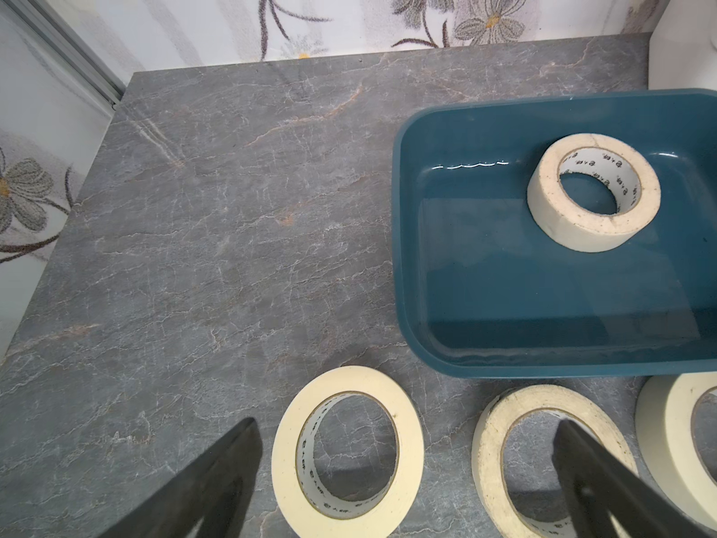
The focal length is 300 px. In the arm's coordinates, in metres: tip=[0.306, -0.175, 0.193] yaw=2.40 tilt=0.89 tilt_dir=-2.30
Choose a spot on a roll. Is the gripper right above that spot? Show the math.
Roll: pixel (325, 516)
Where the gripper would land: (407, 420)
Error right in the picture ≈ -0.058 m
Error up in the picture ≈ -0.058 m
Picture right, in the arm's axes = (cos(yaw), sin(yaw)) = (cos(2.40), sin(2.40)) = (-0.737, 0.675)
Picture up, in the arm's axes = (-sin(yaw), cos(yaw)) = (-0.675, -0.737)
Move = error right × picture right + error up × picture up = -0.058 × (-0.737, 0.675) + (-0.058) × (-0.675, -0.737) = (0.082, 0.004) m
Target = tip + move = (0.306, -0.175) + (0.082, 0.004) = (0.388, -0.171) m
Distance to move = √(0.082² + 0.004²) = 0.082 m
Lined up (within 0.02 m)? 0.082 ≥ 0.02, so no
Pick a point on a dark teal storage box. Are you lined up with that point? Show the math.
Dark teal storage box: pixel (707, 294)
Where the gripper would land: (407, 420)
Error right in the picture ≈ 0.289 m
Error up in the picture ≈ 0.099 m
Picture right, in the arm's axes = (cos(yaw), sin(yaw)) = (cos(2.40), sin(2.40)) = (-0.737, 0.675)
Picture up, in the arm's axes = (-sin(yaw), cos(yaw)) = (-0.675, -0.737)
Move = error right × picture right + error up × picture up = 0.289 × (-0.737, 0.675) + 0.099 × (-0.675, -0.737) = (-0.280, 0.122) m
Target = tip + move = (0.306, -0.175) + (-0.280, 0.122) = (0.026, -0.053) m
Distance to move = √((-0.280)² + 0.122²) = 0.305 m
Lined up (within 0.02 m)? 0.305 ≥ 0.02, so no
